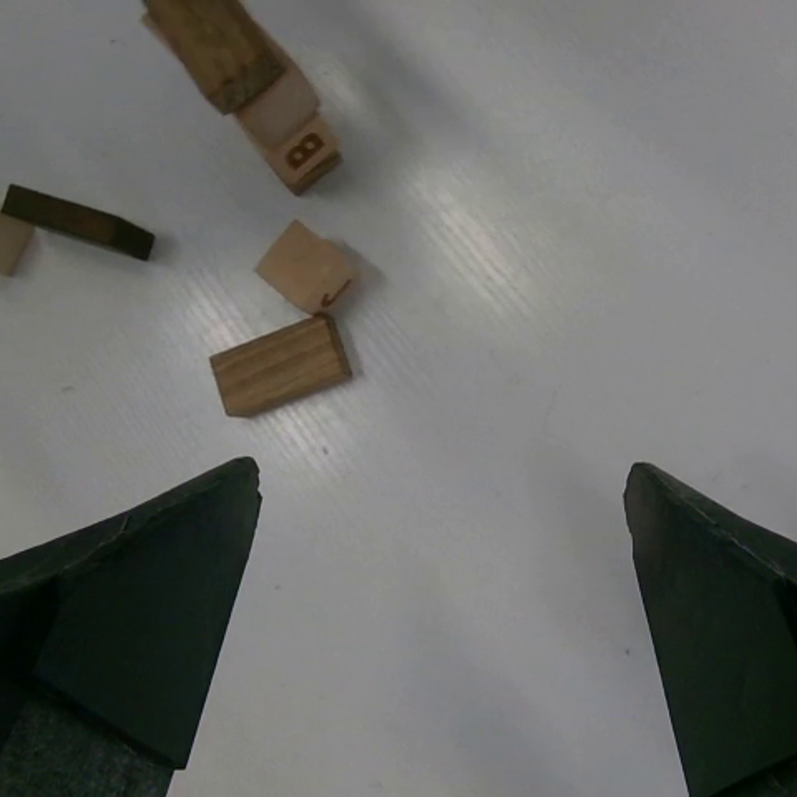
From the camera's angle, does the dark brown block located at (63, 216) head right if it's pushed away from the small cube located at (311, 273)?

No

Would the dark brown block located at (63, 216) be cut away before the middle if you cropped the photo bit by bit from its left side?

Yes

